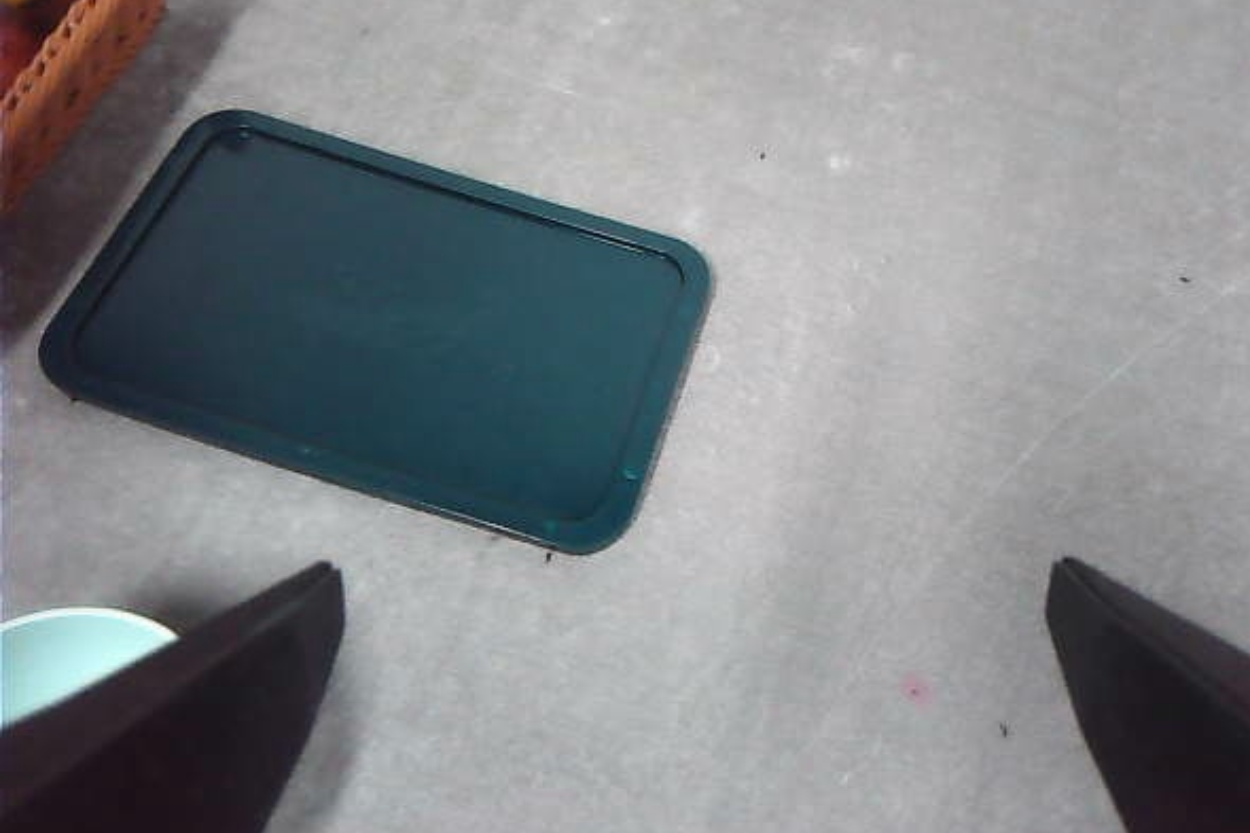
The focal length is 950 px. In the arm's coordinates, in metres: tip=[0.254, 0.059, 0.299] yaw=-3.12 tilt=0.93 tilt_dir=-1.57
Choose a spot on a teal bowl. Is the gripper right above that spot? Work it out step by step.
Teal bowl: at (58, 651)
Going straight down, the gripper lands at: (666, 831)
Gap right in the picture ≈ -0.214 m
Gap up in the picture ≈ 0.050 m
Picture right, in the arm's axes = (cos(yaw), sin(yaw)) = (cos(-3.12), sin(-3.12)) = (-1.000, -0.022)
Picture up, in the arm's axes = (-sin(yaw), cos(yaw)) = (0.022, -1.000)
Move = gap right × picture right + gap up × picture up = -0.214 × (-1.000, -0.022) + 0.050 × (0.022, -1.000) = (0.215, -0.045) m
New position = tip + move = (0.254, 0.059) + (0.215, -0.045) = (0.469, 0.014) m
Length of the move = √(0.215² + (-0.045)²) = 0.220 m
Lined up (within 0.02 m)? 0.220 ≥ 0.02, so no
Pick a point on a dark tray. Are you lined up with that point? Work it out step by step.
Dark tray: at (403, 331)
Going straight down, the gripper lands at: (666, 831)
Gap right in the picture ≈ -0.125 m
Gap up in the picture ≈ 0.202 m
Picture right, in the arm's axes = (cos(yaw), sin(yaw)) = (cos(-3.12), sin(-3.12)) = (-1.000, -0.022)
Picture up, in the arm's axes = (-sin(yaw), cos(yaw)) = (0.022, -1.000)
Move = gap right × picture right + gap up × picture up = -0.125 × (-1.000, -0.022) + 0.202 × (0.022, -1.000) = (0.129, -0.199) m
New position = tip + move = (0.254, 0.059) + (0.129, -0.199) = (0.383, -0.140) m
Length of the move = √(0.129² + (-0.199)²) = 0.237 m
Lined up (within 0.02 m)? 0.237 ≥ 0.02, so no
